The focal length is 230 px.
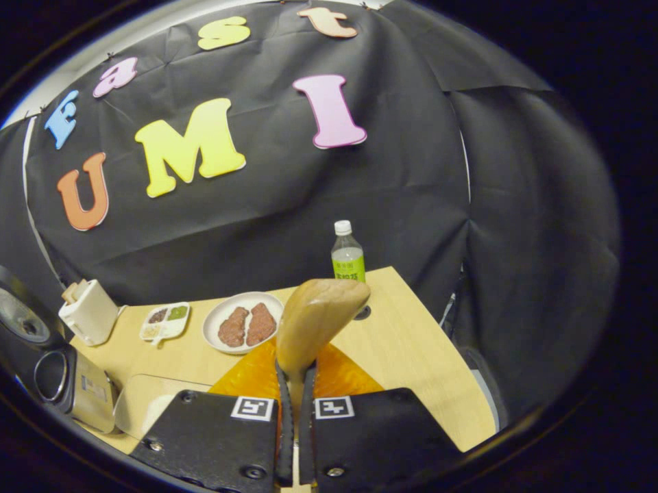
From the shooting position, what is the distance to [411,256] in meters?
0.787

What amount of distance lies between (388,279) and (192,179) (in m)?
0.670

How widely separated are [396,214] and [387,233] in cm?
8.0

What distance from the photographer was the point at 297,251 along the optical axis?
0.710 m

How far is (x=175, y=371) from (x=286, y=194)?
613 millimetres

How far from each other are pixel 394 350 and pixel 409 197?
0.554 meters

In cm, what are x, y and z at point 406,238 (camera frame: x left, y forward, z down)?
(-28.0, 75.8, -3.2)

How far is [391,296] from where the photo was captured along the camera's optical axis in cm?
50.2

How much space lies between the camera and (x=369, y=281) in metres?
0.572

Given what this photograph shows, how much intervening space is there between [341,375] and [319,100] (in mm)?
739

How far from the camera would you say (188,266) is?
2.092 ft

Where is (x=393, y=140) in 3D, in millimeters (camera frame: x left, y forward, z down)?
(-226, 629, -393)

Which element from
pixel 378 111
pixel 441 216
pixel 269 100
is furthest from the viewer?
pixel 441 216

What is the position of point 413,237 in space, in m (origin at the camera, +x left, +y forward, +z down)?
(-0.308, 0.759, -0.038)

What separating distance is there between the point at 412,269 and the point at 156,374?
893 millimetres

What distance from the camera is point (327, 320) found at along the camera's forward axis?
89 millimetres

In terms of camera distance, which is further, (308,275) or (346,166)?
(308,275)

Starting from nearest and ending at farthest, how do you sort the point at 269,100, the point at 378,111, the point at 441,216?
the point at 269,100
the point at 378,111
the point at 441,216

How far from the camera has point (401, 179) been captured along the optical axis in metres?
0.680

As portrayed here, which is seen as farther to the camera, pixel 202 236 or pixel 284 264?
pixel 284 264

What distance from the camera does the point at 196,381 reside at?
0.970 ft

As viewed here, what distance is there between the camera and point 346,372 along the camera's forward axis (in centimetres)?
9.5
